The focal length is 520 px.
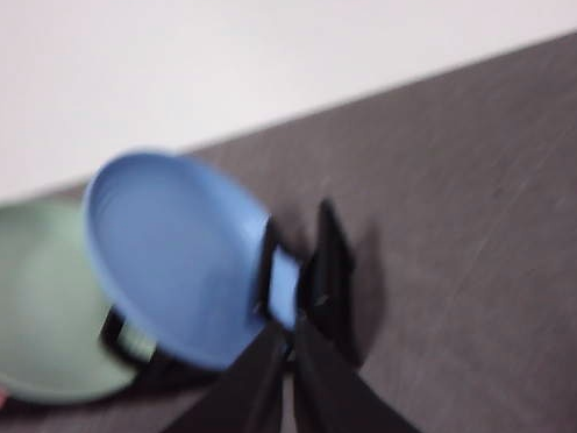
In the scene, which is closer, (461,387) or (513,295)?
(461,387)

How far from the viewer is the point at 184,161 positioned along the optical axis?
1.428 feet

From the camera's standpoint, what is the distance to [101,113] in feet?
2.509

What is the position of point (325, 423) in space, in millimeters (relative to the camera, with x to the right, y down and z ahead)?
(6, 32, 81)

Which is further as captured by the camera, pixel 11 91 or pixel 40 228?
pixel 11 91

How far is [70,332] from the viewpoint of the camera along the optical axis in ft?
1.475

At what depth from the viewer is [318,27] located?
67.4 cm

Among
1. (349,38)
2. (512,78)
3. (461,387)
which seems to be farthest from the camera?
(349,38)

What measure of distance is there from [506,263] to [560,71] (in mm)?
314

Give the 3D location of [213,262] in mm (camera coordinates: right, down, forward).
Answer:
(-62, 38, 434)

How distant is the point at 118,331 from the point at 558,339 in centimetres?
32.6

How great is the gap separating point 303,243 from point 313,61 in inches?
11.65

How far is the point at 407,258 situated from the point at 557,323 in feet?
0.428

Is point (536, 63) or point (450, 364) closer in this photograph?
point (450, 364)

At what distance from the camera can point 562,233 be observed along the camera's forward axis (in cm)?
42.2

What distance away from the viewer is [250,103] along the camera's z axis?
0.749 m

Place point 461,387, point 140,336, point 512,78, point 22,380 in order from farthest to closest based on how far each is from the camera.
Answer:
point 512,78
point 140,336
point 22,380
point 461,387

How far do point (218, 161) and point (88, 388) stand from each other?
15.80 inches

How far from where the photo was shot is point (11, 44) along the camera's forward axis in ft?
2.286

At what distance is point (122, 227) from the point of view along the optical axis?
372 mm

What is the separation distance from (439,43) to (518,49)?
0.103 metres

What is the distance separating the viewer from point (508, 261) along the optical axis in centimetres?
42.0

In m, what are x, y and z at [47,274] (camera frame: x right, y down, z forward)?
(-0.217, 0.052, 0.473)
